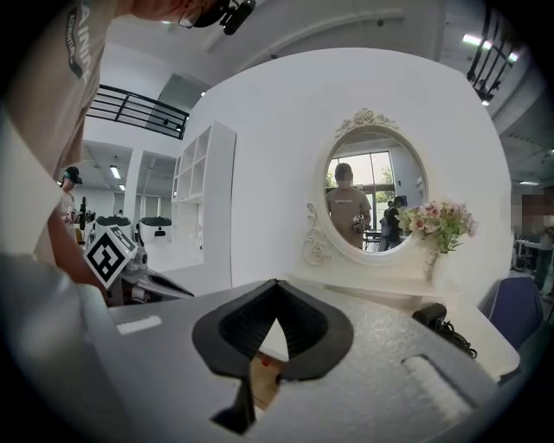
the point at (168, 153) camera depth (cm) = 214.3
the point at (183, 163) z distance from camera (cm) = 125.1
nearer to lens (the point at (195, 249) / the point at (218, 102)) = point at (195, 249)
